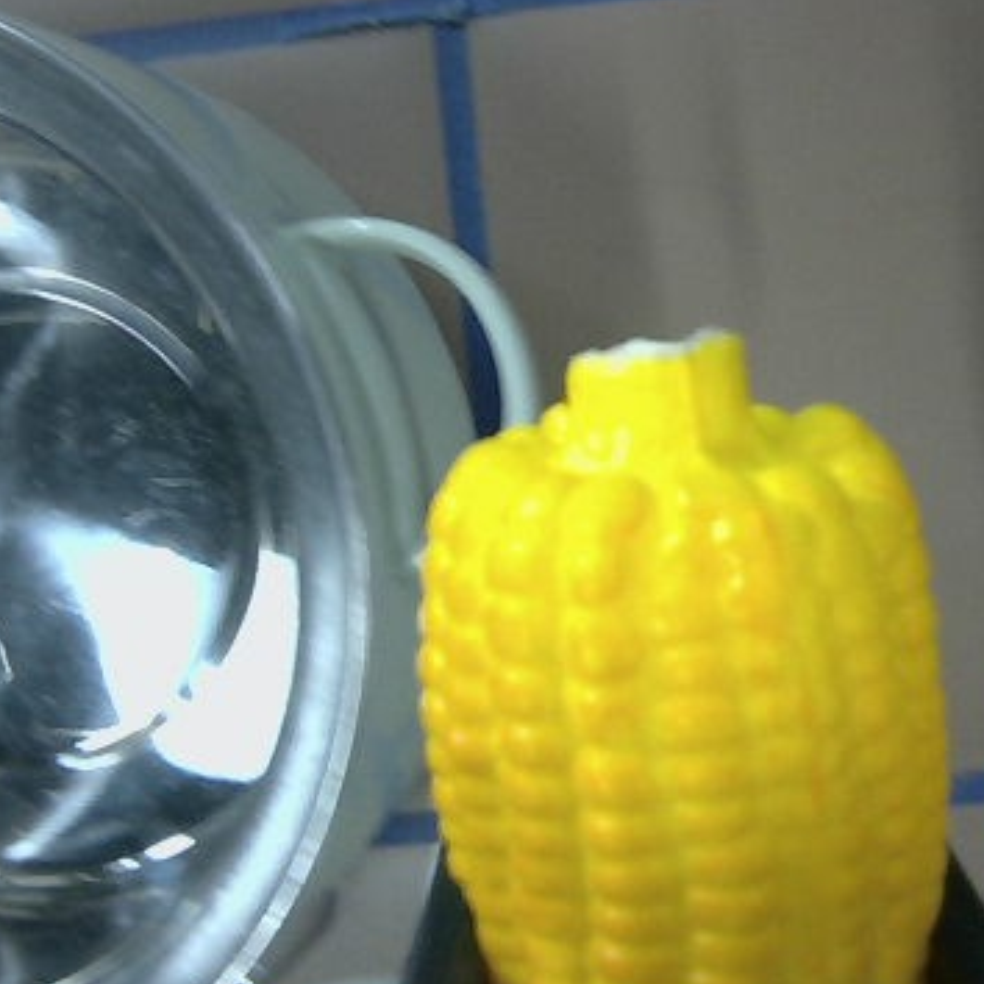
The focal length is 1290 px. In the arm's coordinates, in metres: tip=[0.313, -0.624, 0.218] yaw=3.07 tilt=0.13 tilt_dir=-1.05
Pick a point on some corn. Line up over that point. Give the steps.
Corn: at (685, 729)
Going straight down, the gripper lands at: (691, 907)
Gap right in the image ≈ 0.001 m
Gap up in the image ≈ 0.034 m
Image right, in the arm's axes = (cos(yaw), sin(yaw)) = (cos(3.07), sin(3.07)) = (-0.997, 0.072)
Image up, in the arm's axes = (-sin(yaw), cos(yaw)) = (-0.072, -0.997)
Move = gap right × image right + gap up × image up = 0.001 × (-0.997, 0.072) + 0.034 × (-0.072, -0.997) = (-0.003, -0.034) m
Goal = tip + move = (0.313, -0.624) + (-0.003, -0.034) = (0.310, -0.658) m
Distance to move = √((-0.003)² + (-0.034)²) = 0.034 m
Lined up before the move (within 0.02 m)? 0.034 ≥ 0.02, so no
